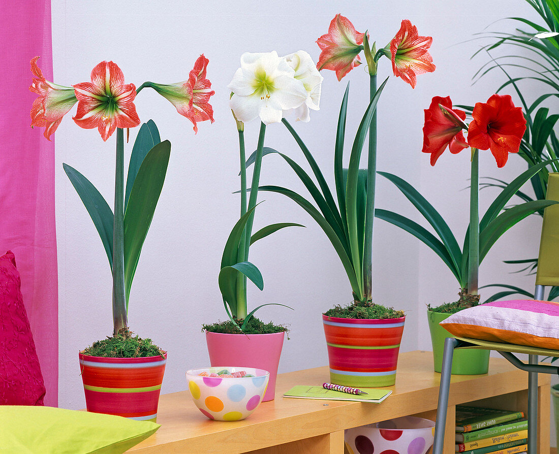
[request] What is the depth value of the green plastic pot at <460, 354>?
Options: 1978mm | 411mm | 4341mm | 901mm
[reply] 1978mm
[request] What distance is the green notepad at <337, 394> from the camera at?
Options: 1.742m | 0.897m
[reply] 1.742m
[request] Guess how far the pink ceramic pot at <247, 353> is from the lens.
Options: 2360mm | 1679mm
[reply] 1679mm
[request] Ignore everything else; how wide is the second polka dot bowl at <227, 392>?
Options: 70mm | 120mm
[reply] 120mm
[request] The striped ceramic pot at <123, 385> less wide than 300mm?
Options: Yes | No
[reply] Yes
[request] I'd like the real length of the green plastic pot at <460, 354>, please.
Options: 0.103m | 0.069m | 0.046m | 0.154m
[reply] 0.154m
